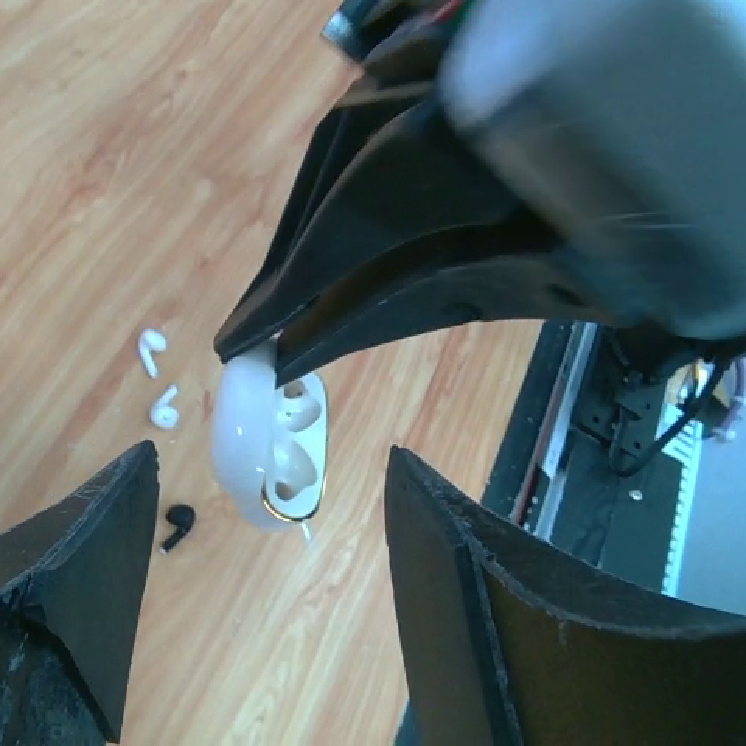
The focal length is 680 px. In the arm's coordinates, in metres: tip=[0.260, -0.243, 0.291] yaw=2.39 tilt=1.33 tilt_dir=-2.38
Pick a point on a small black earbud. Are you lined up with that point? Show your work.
Small black earbud: at (179, 516)
Where the gripper would land, going straight down: (229, 508)
Error right in the image ≈ 0.009 m, ignoring height (the point only appears left of the landing spot because of the viewpoint)
Error up in the image ≈ 0.050 m
Image right, in the arm's axes = (cos(yaw), sin(yaw)) = (cos(2.39), sin(2.39)) = (-0.731, 0.683)
Image up, in the arm's axes = (-sin(yaw), cos(yaw)) = (-0.683, -0.731)
Move = error right * image right + error up * image up = 0.009 * (-0.731, 0.683) + 0.050 * (-0.683, -0.731) = (-0.041, -0.030) m
New position = tip + move = (0.260, -0.243) + (-0.041, -0.030) = (0.219, -0.273) m
Distance to move = sqrt((-0.041)^2 + (-0.030)^2) = 0.051 m
Lined up (within 0.02 m)? 0.051 >= 0.02, so no
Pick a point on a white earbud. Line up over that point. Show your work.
White earbud: at (151, 342)
Where the gripper would land, going straight down: (229, 508)
Error right in the image ≈ -0.017 m
Error up in the image ≈ 0.168 m
Image right, in the arm's axes = (cos(yaw), sin(yaw)) = (cos(2.39), sin(2.39)) = (-0.731, 0.683)
Image up, in the arm's axes = (-sin(yaw), cos(yaw)) = (-0.683, -0.731)
Move = error right * image right + error up * image up = -0.017 * (-0.731, 0.683) + 0.168 * (-0.683, -0.731) = (-0.102, -0.134) m
New position = tip + move = (0.260, -0.243) + (-0.102, -0.134) = (0.158, -0.377) m
Distance to move = sqrt((-0.102)^2 + (-0.134)^2) = 0.168 m
Lined up before the move (within 0.02 m)? 0.168 >= 0.02, so no
